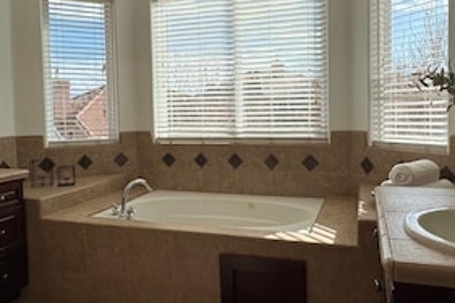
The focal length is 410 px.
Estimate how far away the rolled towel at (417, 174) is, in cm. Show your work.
Endpoints: (388, 175), (440, 170)
True span ≈ 29.8 cm
Span in the image = √((440 − 388)² + (175 − 170)²) = 52 px
Distance = focal length × true span / span in the image = 410 × 29.8 / 52 = 235.0 cm
